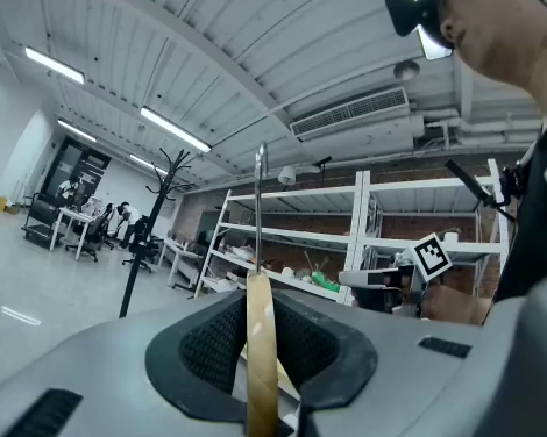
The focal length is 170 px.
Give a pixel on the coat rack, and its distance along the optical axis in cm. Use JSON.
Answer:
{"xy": [151, 220], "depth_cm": 104.8}

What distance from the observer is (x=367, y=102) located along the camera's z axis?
136.2 centimetres

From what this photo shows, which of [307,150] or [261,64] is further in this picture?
[307,150]

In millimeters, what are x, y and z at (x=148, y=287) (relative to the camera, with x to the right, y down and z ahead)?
(-2096, 1232, 2466)

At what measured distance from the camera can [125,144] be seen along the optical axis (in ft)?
11.37

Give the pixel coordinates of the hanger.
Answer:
(261, 377)

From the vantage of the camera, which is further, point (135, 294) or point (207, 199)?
point (207, 199)

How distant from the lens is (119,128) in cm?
292.7

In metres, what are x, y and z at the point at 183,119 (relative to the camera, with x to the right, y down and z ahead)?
(-1.489, -1.683, 2.448)

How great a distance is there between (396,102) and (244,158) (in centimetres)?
271.3

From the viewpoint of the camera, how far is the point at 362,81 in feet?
4.45

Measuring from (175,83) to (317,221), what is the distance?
2.63 metres

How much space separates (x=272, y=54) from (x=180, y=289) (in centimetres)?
397.3

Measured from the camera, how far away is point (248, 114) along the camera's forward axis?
214.9 cm

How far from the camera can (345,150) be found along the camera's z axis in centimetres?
196.4

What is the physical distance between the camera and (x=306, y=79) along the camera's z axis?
148.8 centimetres

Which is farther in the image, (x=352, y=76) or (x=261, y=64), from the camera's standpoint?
(x=261, y=64)

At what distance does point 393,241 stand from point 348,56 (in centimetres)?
157.2

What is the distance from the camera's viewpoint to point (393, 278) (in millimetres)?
275
